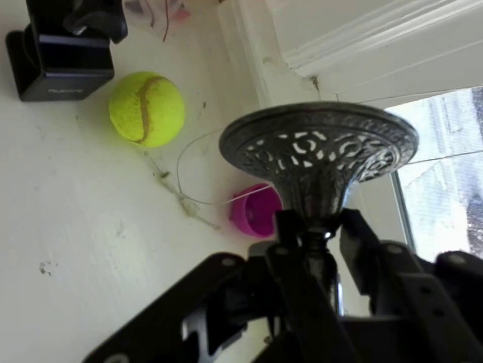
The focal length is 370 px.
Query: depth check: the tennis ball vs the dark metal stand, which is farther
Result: the tennis ball
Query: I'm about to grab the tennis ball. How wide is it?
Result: 6.5 centimeters
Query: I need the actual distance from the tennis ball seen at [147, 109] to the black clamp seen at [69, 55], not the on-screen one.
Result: 7.1 centimeters
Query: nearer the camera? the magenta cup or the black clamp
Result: the black clamp
